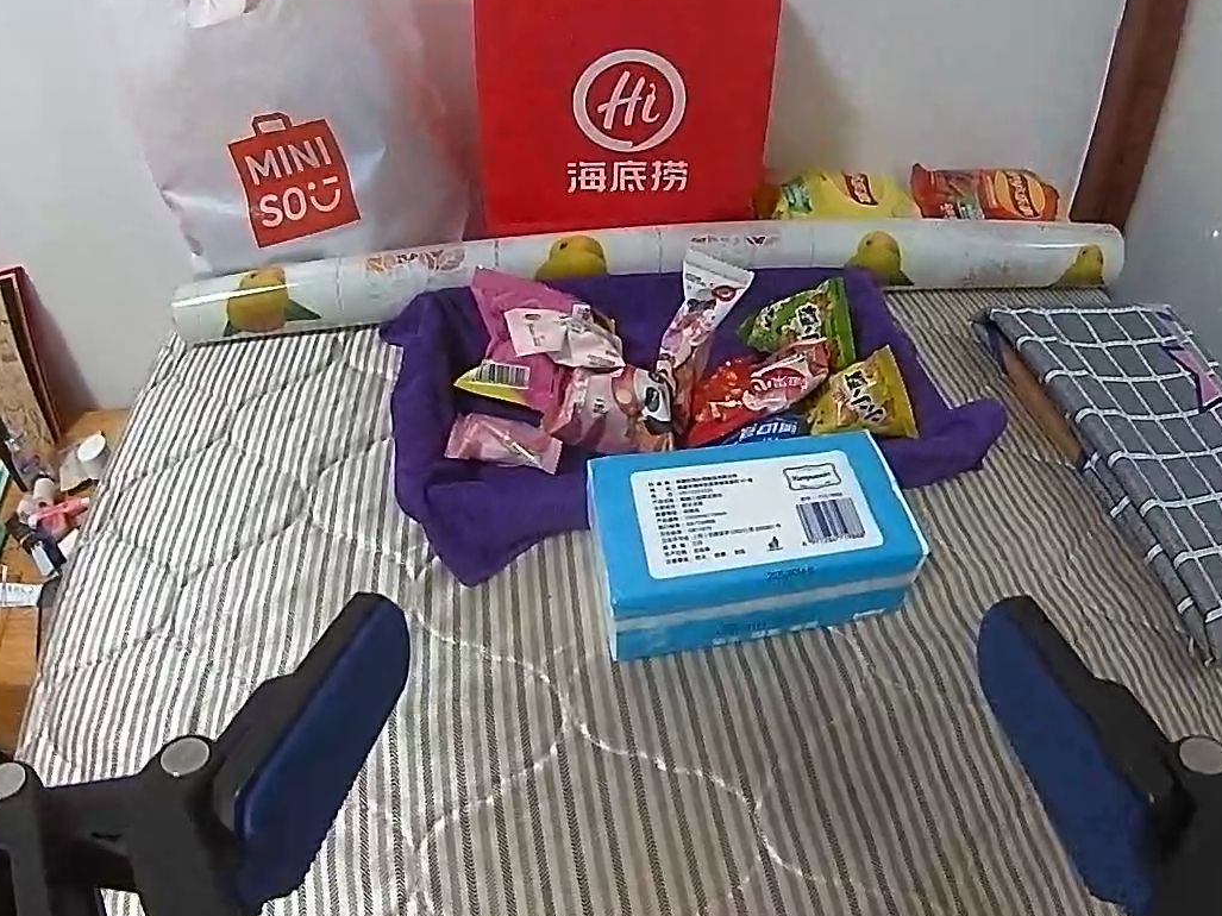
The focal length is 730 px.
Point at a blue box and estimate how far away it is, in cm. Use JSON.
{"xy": [754, 538], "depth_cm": 33.7}
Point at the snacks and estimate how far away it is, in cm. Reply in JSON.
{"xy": [683, 371], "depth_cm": 44.3}
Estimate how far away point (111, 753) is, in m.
0.253
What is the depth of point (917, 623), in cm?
37.4
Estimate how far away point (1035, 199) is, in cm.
70.5
